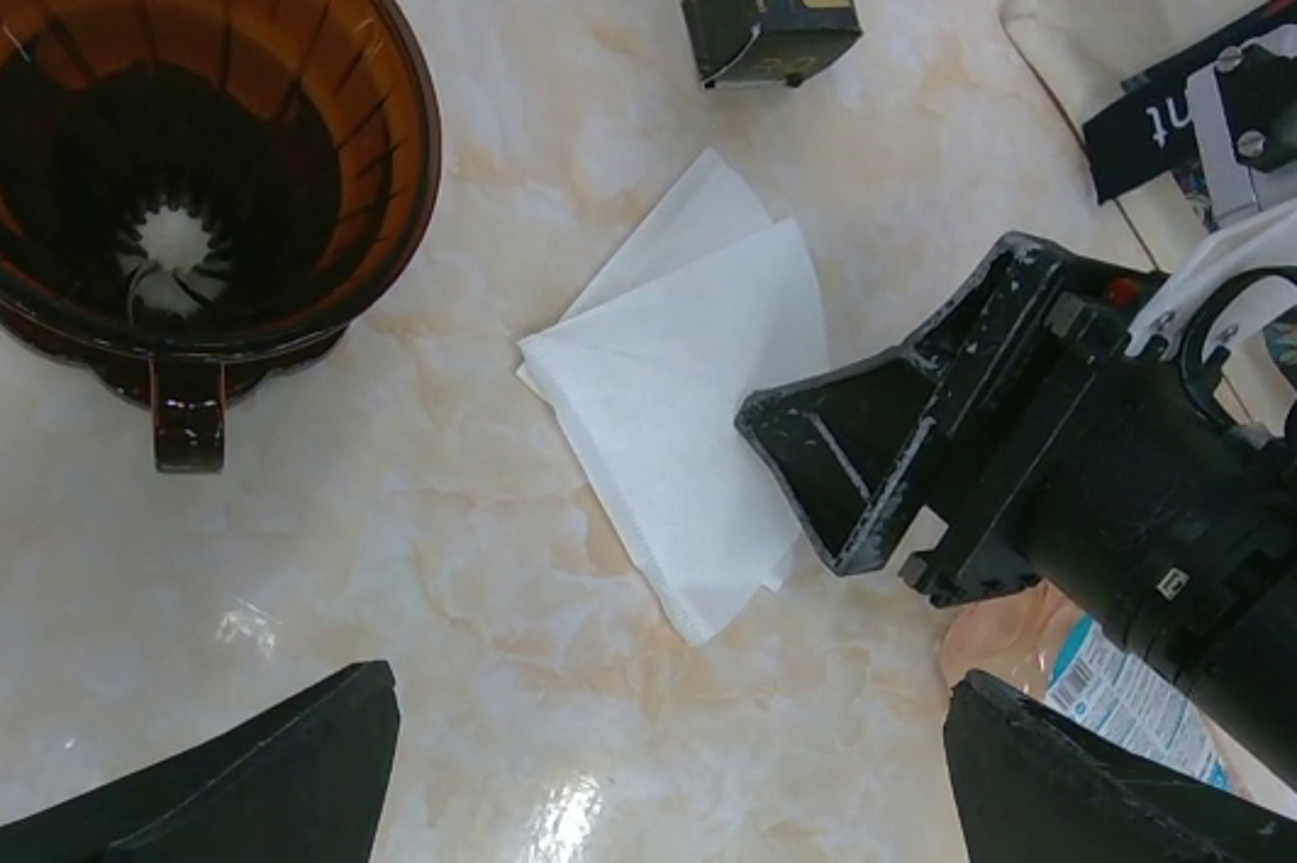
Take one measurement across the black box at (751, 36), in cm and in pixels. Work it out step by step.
Real size ≈ 5.8 cm
Opposite edges: (691, 36), (859, 36)
Apparent size = 859 - 691 = 168 px
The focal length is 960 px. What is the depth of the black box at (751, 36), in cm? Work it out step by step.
Distance = focal length · real size / apparent size = 960 · 5.8 / 168 = 33.1 cm
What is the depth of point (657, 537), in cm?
32.2
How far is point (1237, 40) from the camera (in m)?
0.356
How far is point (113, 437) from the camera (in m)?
0.250
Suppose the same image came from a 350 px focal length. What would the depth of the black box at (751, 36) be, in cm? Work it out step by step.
Distance = focal length · real size / apparent size = 350 · 5.8 / 168 = 12.1 cm
